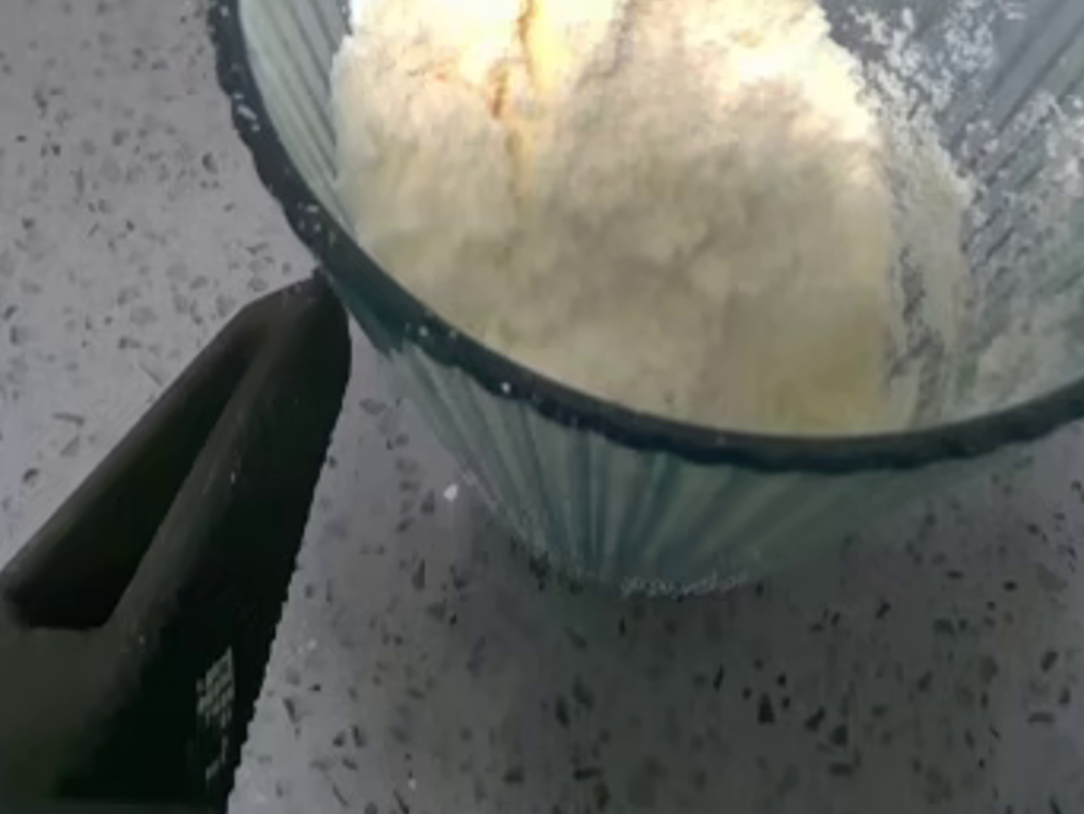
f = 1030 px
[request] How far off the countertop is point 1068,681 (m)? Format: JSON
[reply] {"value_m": 0.000}
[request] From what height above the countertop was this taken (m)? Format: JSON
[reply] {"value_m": 0.167}
